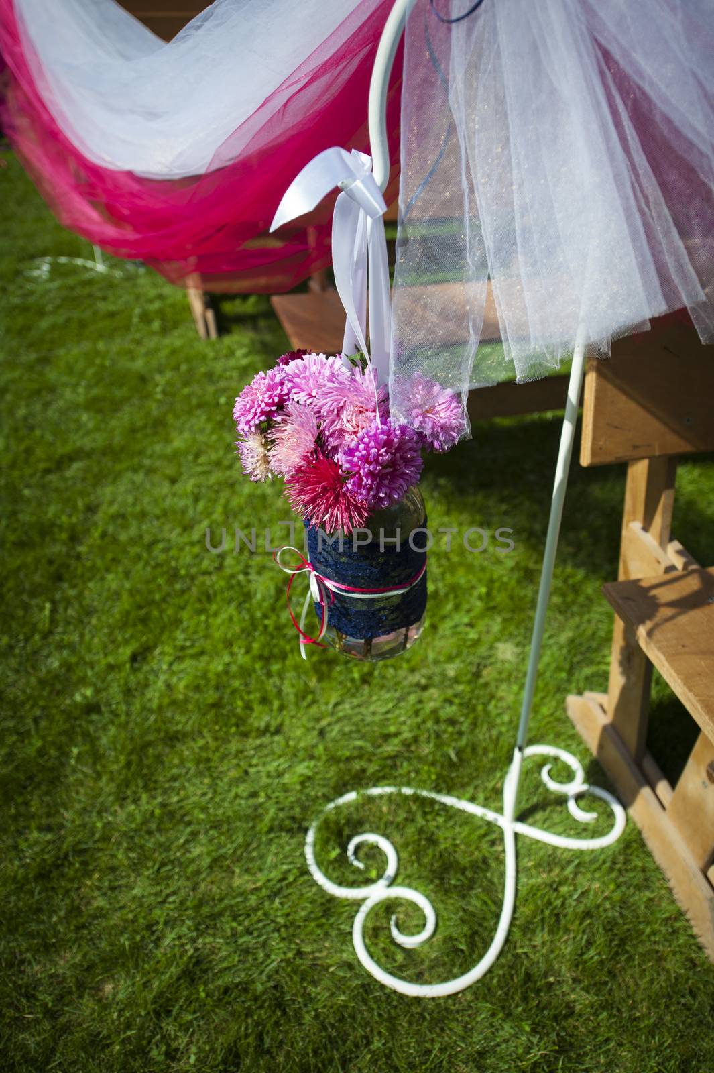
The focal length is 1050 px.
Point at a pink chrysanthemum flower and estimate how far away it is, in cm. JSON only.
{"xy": [383, 463], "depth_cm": 90.7}
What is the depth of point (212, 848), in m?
1.347
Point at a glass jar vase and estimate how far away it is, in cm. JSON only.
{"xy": [372, 572], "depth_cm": 101.6}
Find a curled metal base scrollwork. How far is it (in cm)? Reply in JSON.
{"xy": [510, 870], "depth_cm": 128.7}
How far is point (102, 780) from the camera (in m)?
1.436
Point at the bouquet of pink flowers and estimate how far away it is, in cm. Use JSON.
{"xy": [340, 434], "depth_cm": 93.8}
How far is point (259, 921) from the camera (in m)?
1.267
